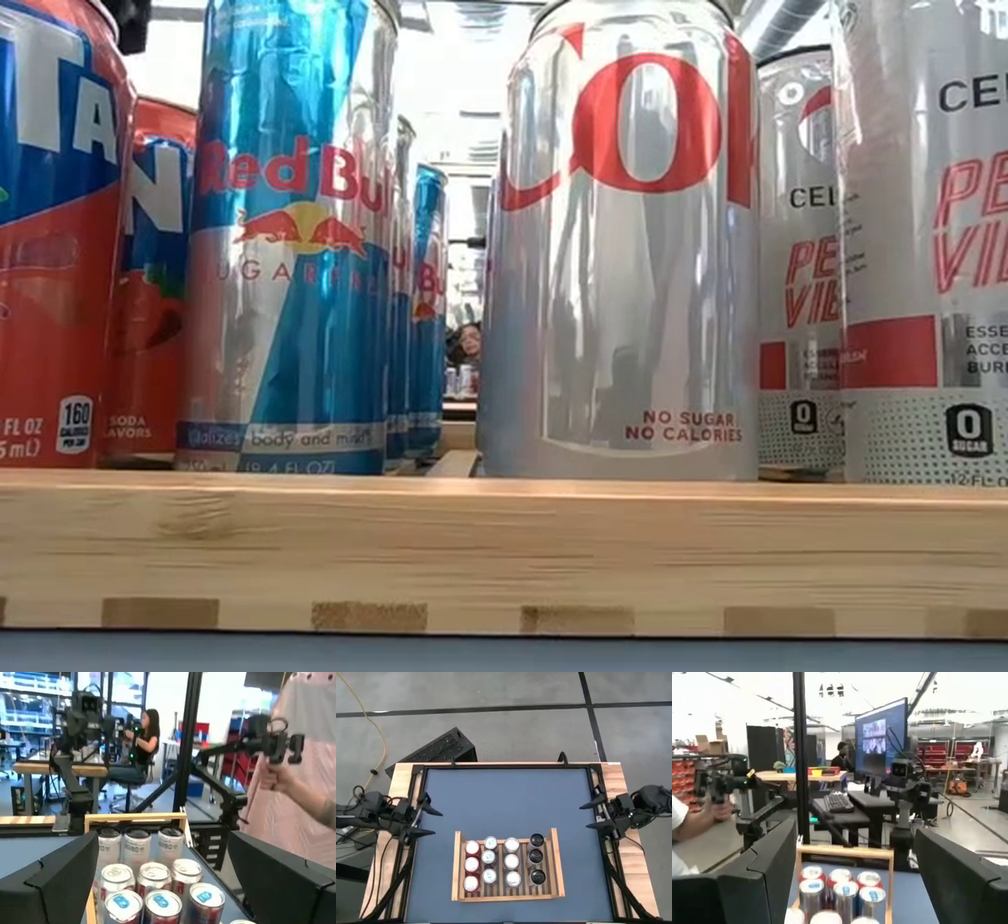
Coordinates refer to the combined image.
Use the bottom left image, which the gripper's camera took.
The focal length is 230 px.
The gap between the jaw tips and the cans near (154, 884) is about 12 in.
